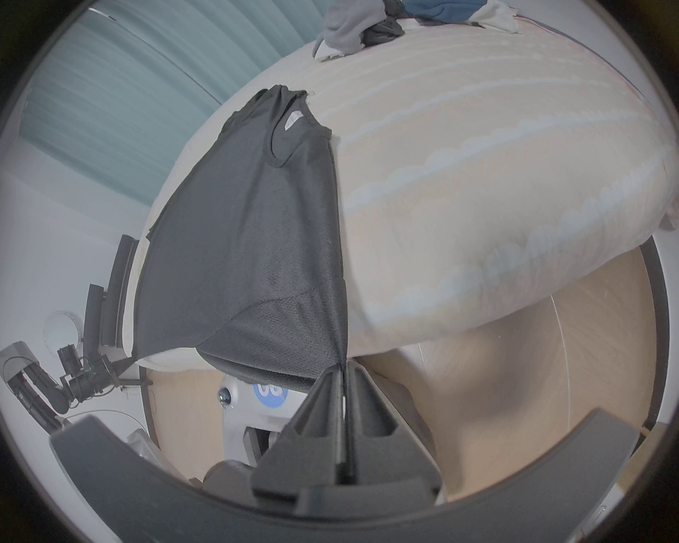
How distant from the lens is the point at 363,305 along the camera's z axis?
108 mm

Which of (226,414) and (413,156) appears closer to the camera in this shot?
(413,156)

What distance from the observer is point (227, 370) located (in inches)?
5.81

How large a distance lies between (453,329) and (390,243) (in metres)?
0.075

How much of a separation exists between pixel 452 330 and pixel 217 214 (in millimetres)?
274

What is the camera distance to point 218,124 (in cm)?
48.3

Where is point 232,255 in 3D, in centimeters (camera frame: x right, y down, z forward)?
(-10.6, -1.7, 16.6)

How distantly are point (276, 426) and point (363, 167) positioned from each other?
0.416m

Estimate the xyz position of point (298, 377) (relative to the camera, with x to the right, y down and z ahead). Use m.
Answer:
(-0.027, 0.070, 0.110)

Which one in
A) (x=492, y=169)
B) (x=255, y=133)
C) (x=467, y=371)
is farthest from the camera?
(x=467, y=371)

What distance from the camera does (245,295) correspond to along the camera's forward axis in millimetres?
144

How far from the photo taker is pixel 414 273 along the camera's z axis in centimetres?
9.9

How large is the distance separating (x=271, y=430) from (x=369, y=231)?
0.391m

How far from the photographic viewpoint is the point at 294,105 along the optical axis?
0.695 feet

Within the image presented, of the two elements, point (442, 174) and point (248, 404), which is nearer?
point (442, 174)

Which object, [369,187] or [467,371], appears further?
[467,371]

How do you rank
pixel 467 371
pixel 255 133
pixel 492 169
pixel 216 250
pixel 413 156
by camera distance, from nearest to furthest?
1. pixel 492 169
2. pixel 413 156
3. pixel 216 250
4. pixel 255 133
5. pixel 467 371

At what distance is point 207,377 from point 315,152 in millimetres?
1158

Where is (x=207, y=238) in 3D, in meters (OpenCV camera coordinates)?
(-0.165, -0.042, 0.196)

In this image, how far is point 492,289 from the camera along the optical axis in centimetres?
8.7

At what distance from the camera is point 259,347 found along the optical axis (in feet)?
0.412

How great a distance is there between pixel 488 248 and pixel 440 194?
0.042 metres

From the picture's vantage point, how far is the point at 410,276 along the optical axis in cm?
9.9
